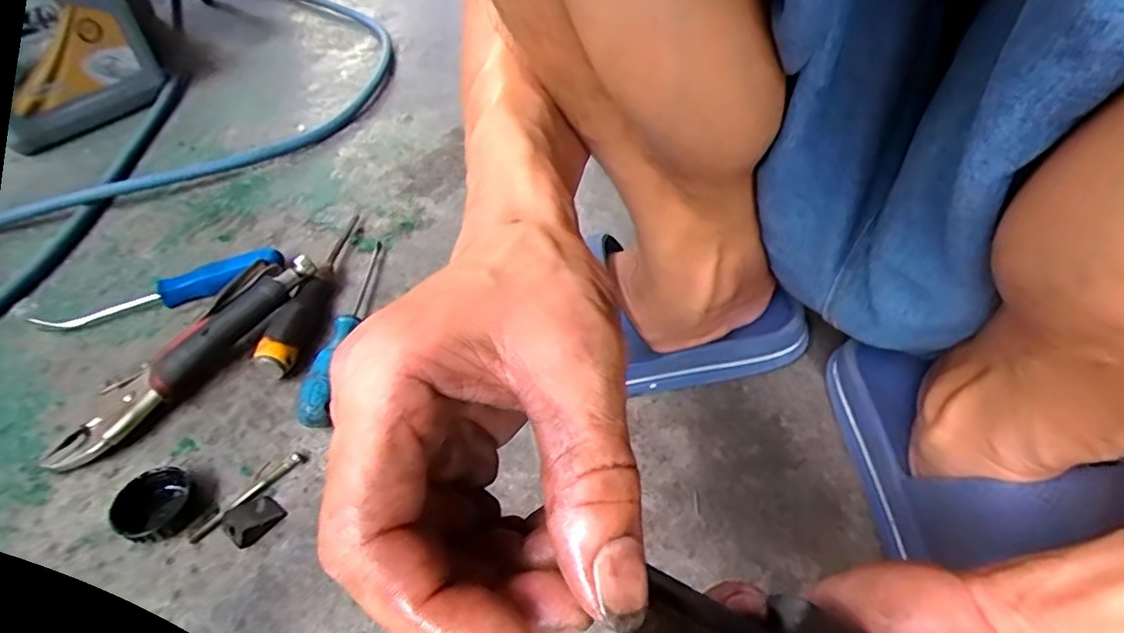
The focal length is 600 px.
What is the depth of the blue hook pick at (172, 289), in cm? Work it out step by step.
Opposite edges: (46, 328), (284, 255)
Physical span across the line of sight ≈ 21.2 cm
Span in the image = √((284 - 46)² + (328 - 255)²) = 249 px
Distance = focal length × physical span / span in the image = 600 × 21.2 / 249 = 51.1 cm
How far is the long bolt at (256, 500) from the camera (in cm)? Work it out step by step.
Opposite edges: (192, 543), (307, 453)
Physical span across the line of sight ≈ 9.3 cm
Span in the image = √((307 - 192)² + (543 - 453)²) = 146 px
Distance = focal length × physical span / span in the image = 600 × 9.3 / 146 = 38.2 cm
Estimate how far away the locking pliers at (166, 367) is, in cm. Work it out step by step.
Opposite edges: (49, 470), (302, 255)
Physical span across the line of sight ≈ 25.3 cm
Span in the image = √((302 - 49)² + (470 - 255)²) = 332 px
Distance = focal length × physical span / span in the image = 600 × 25.3 / 332 = 45.7 cm
